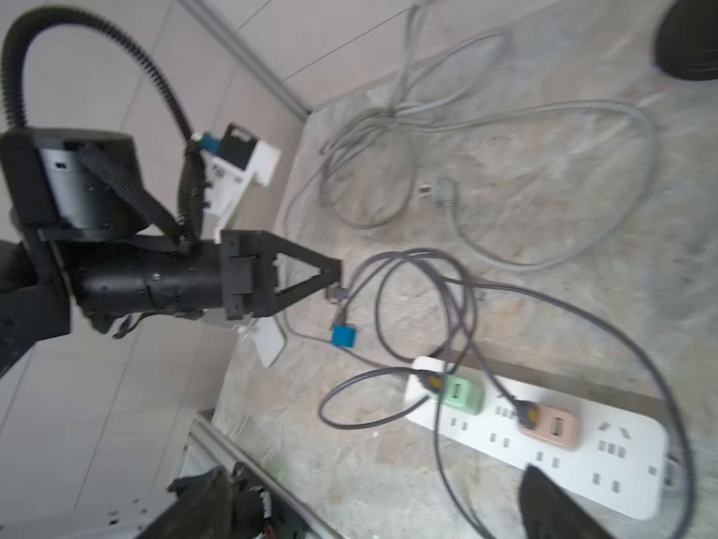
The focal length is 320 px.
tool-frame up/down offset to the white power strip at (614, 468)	138 mm down
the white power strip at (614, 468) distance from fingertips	264 mm
